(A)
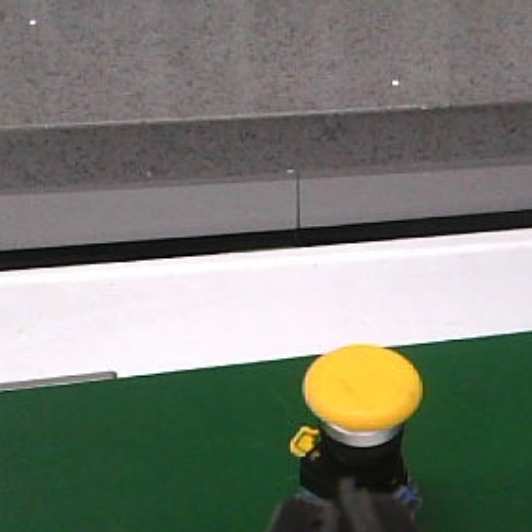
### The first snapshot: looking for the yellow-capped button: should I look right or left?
right

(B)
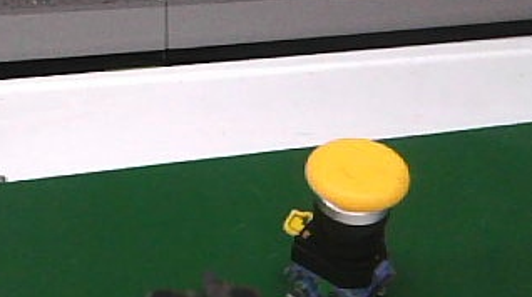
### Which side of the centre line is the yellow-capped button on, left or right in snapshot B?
right

